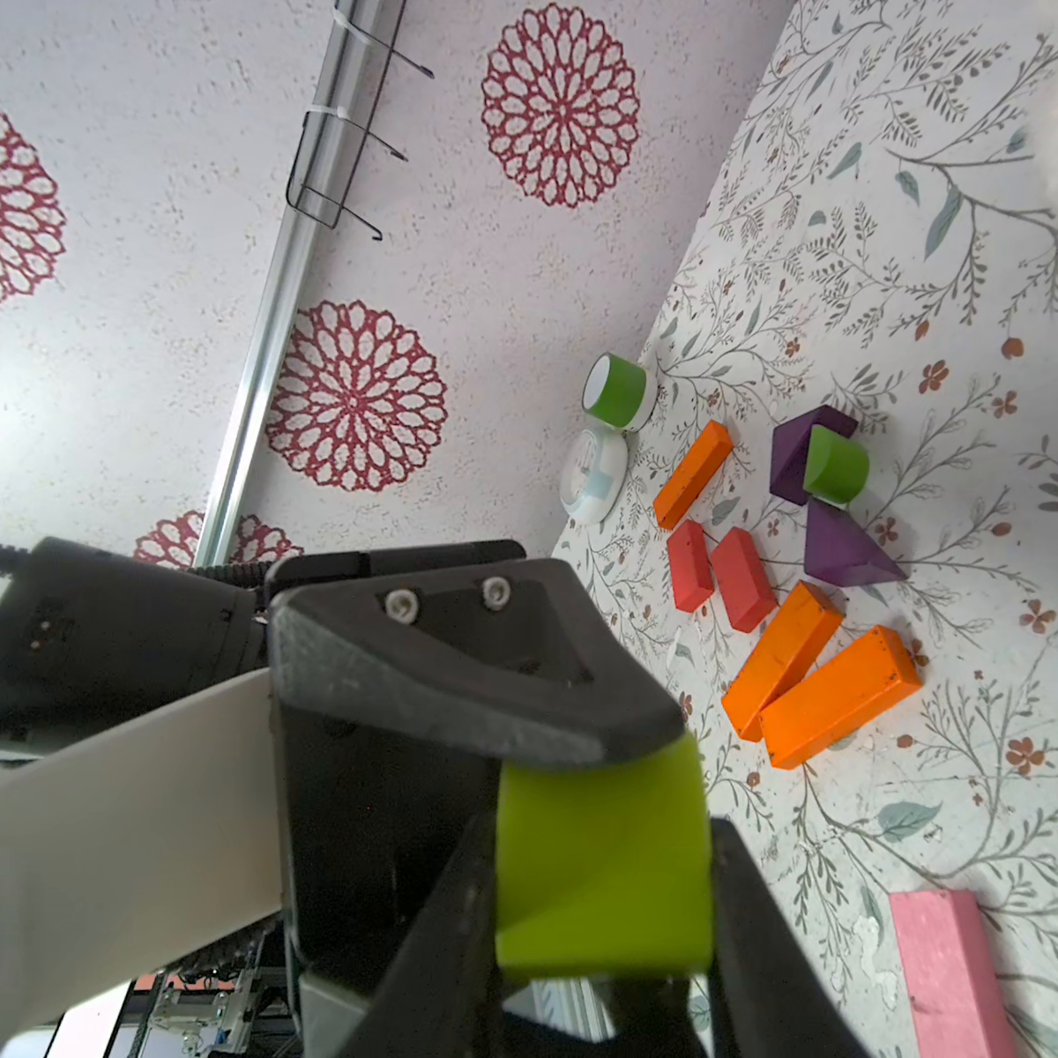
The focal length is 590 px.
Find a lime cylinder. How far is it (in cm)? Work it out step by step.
Location: (601, 879)
Edge pixels: (496, 862), (711, 853)
Apparent size = sqrt((711 - 496)**2 + (862 - 853)**2) = 215 px
Physical size ~ 3.0 cm
Depth = focal length * physical size / apparent size = 590 * 3.0 / 215 = 8.2 cm
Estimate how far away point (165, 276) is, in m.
0.59
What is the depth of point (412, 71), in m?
0.57
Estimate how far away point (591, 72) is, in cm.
61.6
